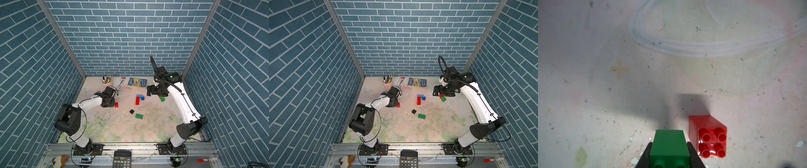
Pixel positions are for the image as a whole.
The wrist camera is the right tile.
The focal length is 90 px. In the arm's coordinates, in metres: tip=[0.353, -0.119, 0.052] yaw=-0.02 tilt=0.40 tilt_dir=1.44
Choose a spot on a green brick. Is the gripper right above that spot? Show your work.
Green brick: at (669, 145)
Spot straight below the gripper: (669, 143)
Error right in the picture ≈ 0.000 m
Error up in the picture ≈ 0.009 m, after correcting for the viewing angle (in raw pixels, the point is below the landing spot)
Picture right, in the arm's axes = (cos(yaw), sin(yaw)) = (cos(-0.02), sin(-0.02)) = (1.000, -0.020)
Picture up, in the arm's axes = (-sin(yaw), cos(yaw)) = (0.020, 1.000)
Move = error right × picture right + error up × picture up = 0.000 × (1.000, -0.020) + 0.009 × (0.020, 1.000) = (0.000, 0.009) m
Target = tip + move = (0.353, -0.119) + (0.000, 0.009) = (0.353, -0.110) m
Distance to move = √(0.000² + 0.009²) = 0.009 m
Lined up (within 0.02 m)? 0.009 < 0.02, so yes
